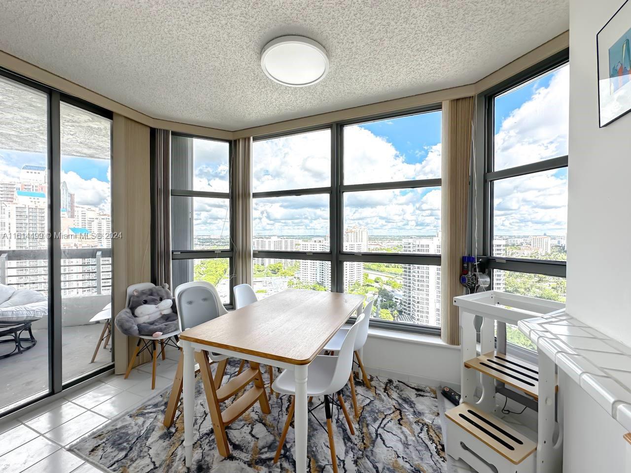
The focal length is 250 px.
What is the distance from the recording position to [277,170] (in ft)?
10.5

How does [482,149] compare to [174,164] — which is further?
[174,164]

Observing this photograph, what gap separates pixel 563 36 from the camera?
163 cm

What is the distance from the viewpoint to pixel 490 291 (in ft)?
5.90

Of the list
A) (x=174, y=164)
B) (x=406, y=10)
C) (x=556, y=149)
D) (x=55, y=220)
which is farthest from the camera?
(x=174, y=164)

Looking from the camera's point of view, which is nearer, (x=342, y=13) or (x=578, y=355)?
(x=578, y=355)

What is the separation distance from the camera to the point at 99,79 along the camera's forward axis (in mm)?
2139

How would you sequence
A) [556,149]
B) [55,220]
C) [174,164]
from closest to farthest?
1. [556,149]
2. [55,220]
3. [174,164]

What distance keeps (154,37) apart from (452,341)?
3.27 meters

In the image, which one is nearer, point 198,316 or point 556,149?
point 556,149

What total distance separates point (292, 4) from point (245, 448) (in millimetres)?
2704

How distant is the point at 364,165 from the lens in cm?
279

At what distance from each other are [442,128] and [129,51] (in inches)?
102

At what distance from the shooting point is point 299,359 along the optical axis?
4.09 ft

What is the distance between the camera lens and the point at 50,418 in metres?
1.92

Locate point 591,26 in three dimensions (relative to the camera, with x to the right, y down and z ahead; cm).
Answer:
(103, -78, 94)

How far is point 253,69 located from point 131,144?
5.48ft

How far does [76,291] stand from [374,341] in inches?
113

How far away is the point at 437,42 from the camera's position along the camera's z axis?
5.65ft

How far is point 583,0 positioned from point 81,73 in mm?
3163

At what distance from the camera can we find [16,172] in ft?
6.49

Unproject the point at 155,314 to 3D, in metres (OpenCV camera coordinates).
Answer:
(-1.64, 0.80, 2.59)

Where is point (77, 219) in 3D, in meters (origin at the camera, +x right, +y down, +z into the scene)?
(-2.22, -0.16, 2.35)
